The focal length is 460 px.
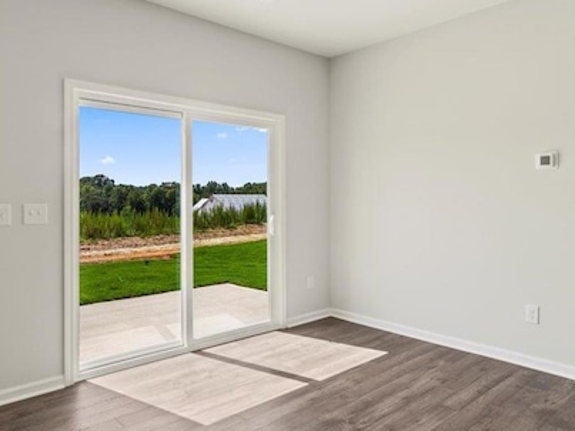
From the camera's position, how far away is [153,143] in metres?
3.88

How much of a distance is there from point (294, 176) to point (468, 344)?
92.8 inches

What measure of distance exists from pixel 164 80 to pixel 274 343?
2.46 metres

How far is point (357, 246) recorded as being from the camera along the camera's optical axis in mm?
4862

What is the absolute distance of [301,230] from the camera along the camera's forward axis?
4.87 m

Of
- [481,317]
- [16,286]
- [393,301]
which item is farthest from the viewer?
[393,301]

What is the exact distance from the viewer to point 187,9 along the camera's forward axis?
12.8 feet

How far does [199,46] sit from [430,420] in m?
3.43

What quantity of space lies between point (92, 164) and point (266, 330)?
7.24ft

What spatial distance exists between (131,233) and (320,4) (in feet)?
7.80

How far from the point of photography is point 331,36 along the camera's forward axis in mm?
4449

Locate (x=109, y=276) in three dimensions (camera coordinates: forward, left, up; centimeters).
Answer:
(368, 139, -48)

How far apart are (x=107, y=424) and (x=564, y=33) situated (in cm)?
404

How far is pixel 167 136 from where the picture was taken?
3954 millimetres

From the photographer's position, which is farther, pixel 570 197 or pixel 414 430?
pixel 570 197

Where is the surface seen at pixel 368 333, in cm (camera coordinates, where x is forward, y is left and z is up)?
(443, -81, -117)

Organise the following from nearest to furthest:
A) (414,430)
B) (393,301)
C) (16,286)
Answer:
(414,430), (16,286), (393,301)

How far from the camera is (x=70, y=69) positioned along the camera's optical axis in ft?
11.1

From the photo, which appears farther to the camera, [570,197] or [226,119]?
[226,119]

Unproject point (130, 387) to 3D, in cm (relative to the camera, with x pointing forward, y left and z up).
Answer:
(324, 110, -121)

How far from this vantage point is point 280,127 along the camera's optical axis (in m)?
4.69

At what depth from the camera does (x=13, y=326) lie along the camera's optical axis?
3103mm

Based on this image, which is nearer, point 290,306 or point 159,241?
point 159,241
